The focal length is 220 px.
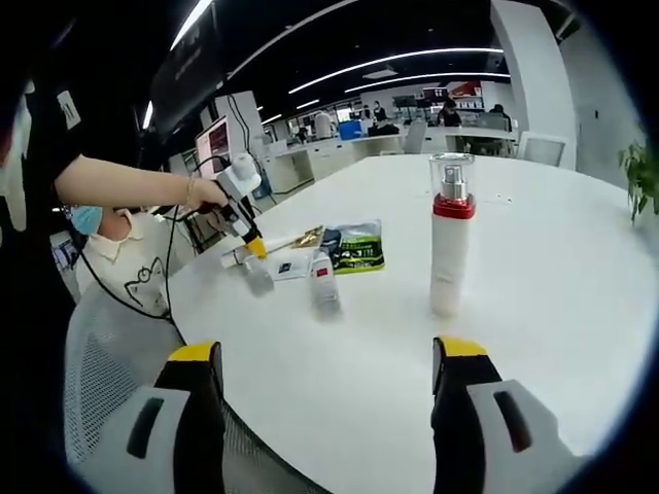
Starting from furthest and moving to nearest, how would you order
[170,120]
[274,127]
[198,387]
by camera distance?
[274,127] > [170,120] > [198,387]

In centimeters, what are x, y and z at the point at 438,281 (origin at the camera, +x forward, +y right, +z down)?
(20.0, 11.4, 3.5)

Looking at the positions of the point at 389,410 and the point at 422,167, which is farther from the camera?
the point at 422,167

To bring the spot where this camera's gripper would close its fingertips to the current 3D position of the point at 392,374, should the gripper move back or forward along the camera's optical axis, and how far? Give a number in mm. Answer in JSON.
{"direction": "forward", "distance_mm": 48}

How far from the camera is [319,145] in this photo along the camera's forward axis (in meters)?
2.810

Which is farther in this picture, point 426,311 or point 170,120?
point 170,120

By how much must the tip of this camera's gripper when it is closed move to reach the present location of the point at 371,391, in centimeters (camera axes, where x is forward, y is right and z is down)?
(3.9, 3.0, 7.9)

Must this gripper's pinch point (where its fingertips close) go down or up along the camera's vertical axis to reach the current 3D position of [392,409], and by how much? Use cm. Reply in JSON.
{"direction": "down", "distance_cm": 8.6}

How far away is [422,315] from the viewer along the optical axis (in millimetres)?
225

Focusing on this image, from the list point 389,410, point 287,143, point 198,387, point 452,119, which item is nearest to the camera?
point 198,387

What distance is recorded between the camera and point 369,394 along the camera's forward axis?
0.539 ft

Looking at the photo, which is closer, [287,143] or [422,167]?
[422,167]

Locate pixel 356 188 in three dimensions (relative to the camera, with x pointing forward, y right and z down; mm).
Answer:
(685, 98, -190)

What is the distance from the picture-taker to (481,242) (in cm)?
29.7

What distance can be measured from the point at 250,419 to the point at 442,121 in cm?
373.7

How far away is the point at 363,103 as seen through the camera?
5.081 meters

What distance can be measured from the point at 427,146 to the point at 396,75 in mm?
4585

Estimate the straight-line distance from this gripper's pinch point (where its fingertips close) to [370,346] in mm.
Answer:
104

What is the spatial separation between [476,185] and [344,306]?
52.2cm

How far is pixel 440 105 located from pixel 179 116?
205.18 inches

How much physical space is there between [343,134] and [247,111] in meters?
2.910

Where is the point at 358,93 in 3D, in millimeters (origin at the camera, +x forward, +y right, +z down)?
(4910, 895, -4293)

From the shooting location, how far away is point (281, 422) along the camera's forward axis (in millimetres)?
154

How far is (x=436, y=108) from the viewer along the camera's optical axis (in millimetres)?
3812

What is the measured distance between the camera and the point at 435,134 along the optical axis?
1.863m

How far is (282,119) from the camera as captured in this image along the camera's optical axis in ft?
16.706

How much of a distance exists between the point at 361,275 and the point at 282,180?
3711mm
